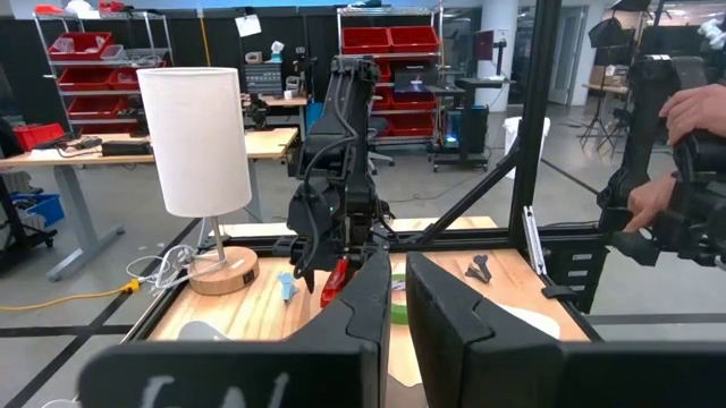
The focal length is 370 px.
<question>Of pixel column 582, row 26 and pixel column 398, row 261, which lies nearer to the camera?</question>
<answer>That's pixel column 398, row 261.</answer>
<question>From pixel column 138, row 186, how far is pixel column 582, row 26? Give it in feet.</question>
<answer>19.0 feet or so.</answer>
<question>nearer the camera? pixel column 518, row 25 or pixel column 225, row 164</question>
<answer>Looks like pixel column 225, row 164.</answer>
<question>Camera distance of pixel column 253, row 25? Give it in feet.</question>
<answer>Around 12.7 feet.</answer>
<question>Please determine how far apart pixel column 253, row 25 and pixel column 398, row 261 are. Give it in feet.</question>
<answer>Roughly 12.8 feet.</answer>
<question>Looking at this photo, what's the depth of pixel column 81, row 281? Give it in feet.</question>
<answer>Pixel column 81, row 281 sits about 7.4 feet away.</answer>
